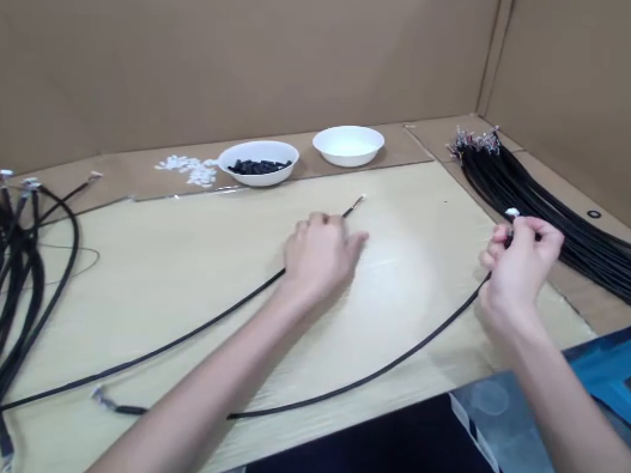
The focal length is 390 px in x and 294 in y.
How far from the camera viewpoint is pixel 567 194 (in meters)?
0.530

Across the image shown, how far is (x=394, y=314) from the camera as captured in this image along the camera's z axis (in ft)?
1.454

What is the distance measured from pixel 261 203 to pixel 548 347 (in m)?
0.434

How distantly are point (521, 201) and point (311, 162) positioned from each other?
0.346 m

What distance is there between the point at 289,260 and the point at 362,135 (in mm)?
319

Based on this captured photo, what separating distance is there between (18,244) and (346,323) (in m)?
0.433

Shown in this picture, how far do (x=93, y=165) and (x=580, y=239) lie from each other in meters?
0.759

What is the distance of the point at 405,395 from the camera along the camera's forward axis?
374 mm

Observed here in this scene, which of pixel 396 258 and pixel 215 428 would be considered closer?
pixel 215 428

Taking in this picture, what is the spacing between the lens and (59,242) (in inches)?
22.56

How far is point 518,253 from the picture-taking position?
0.326m

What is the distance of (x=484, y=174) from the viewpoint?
569mm

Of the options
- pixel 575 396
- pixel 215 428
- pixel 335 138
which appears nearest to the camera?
pixel 575 396

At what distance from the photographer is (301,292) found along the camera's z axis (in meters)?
0.397

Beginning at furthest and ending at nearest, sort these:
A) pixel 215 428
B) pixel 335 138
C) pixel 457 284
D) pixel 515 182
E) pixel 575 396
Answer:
pixel 335 138
pixel 515 182
pixel 457 284
pixel 215 428
pixel 575 396

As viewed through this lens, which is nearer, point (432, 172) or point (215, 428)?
point (215, 428)

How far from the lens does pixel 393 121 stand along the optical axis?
76.7cm

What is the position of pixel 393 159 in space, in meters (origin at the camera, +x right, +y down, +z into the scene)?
(0.134, -0.177, 0.644)

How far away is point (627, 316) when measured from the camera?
1.301 feet

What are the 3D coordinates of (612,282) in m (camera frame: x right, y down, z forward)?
(0.345, 0.075, 0.411)

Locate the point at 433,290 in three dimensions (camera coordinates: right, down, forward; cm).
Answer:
(14.0, 8.4, 46.0)

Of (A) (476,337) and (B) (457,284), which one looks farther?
(B) (457,284)

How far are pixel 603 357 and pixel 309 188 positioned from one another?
0.882m
